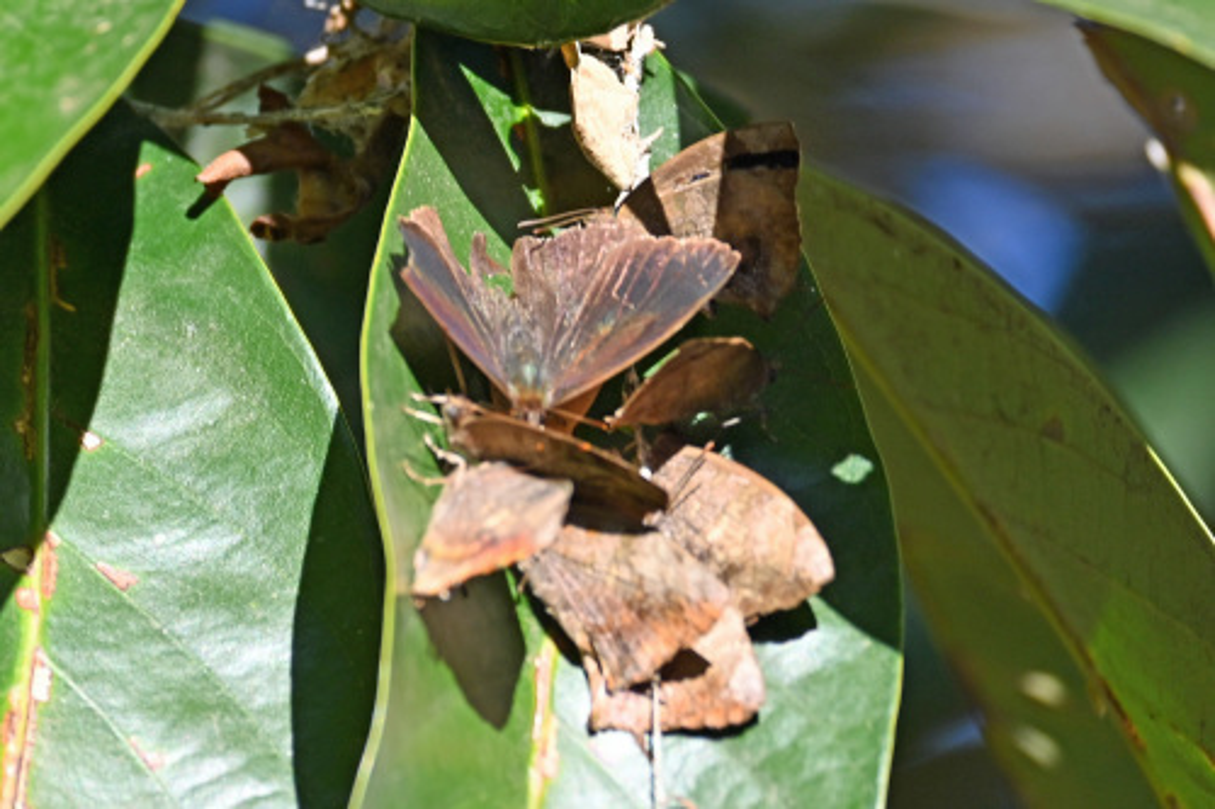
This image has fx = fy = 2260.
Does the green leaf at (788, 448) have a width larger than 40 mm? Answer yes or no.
yes
